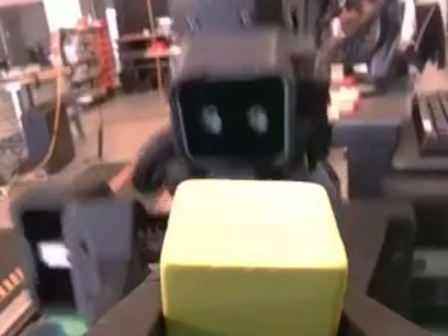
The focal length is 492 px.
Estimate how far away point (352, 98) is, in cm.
100.4
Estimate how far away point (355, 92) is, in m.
1.038
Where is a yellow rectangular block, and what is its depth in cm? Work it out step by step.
Location: (250, 318)
Edge pixels: (167, 329), (338, 329)
Span in the image = 338 - 167 = 171 px
Physical span ≈ 2.8 cm
Distance = focal length * physical span / span in the image = 492 * 2.8 / 171 = 8.1 cm
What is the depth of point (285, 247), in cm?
7.8
